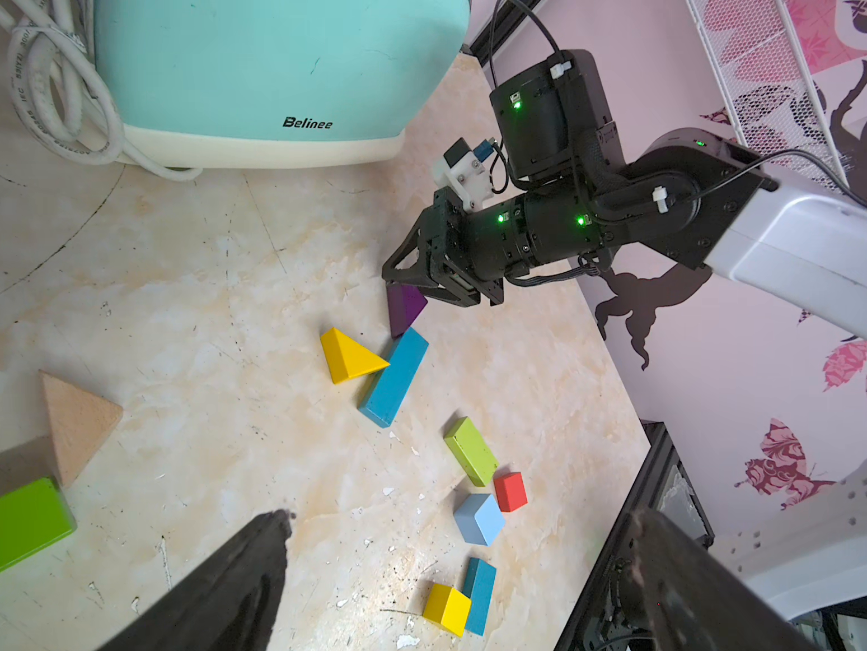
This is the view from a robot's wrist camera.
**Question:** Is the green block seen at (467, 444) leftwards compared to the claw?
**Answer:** No.

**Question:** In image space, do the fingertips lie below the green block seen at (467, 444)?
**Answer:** Yes.

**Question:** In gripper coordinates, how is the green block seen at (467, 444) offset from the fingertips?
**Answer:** 1.4 cm right, 18.3 cm down and 22.0 cm forward.

